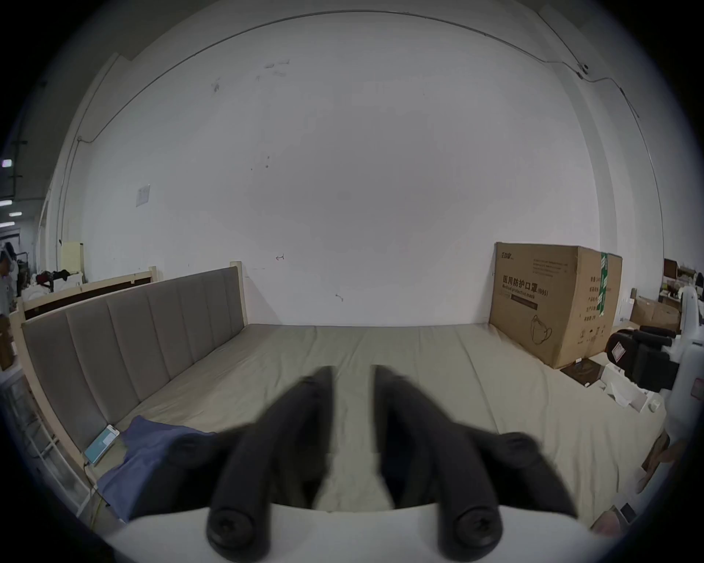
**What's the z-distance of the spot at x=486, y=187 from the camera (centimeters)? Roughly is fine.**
98

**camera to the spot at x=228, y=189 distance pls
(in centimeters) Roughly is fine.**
105

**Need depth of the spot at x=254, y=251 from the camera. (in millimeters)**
1113

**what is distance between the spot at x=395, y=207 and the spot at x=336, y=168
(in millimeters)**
386

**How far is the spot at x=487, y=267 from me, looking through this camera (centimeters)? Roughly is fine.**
107

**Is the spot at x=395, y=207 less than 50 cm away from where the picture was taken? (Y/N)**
N

